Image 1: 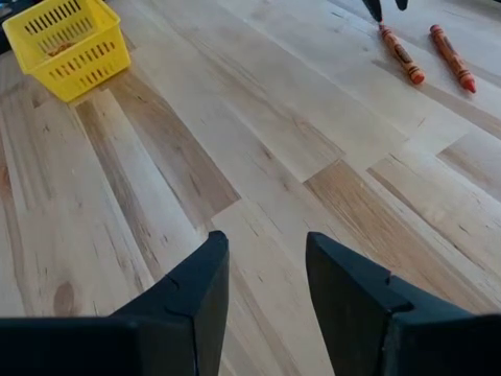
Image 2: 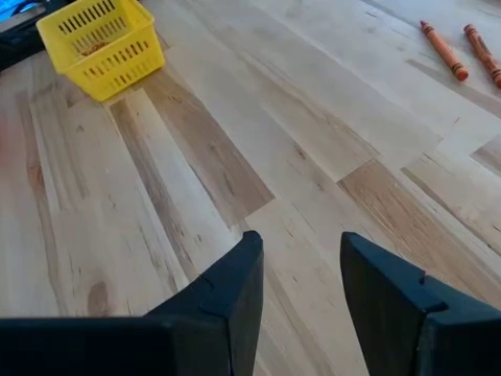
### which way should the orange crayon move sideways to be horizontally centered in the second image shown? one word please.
left

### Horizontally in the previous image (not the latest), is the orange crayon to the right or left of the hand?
right

